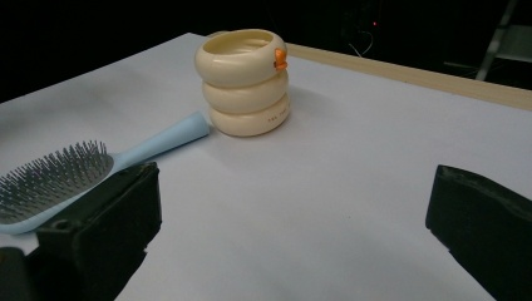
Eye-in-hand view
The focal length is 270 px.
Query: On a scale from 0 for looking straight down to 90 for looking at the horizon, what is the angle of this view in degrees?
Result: 50
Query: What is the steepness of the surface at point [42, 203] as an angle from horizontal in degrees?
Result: 15
